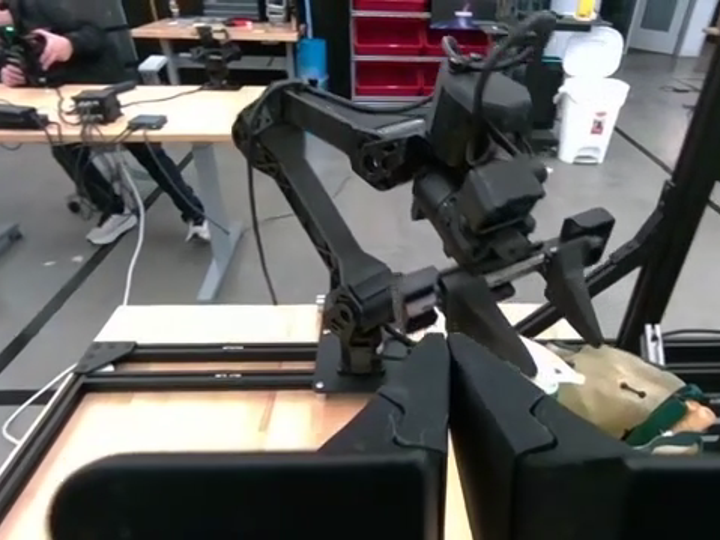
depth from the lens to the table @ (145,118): 1.9 meters
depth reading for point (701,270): 2.4 meters
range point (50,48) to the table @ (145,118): 0.6 meters
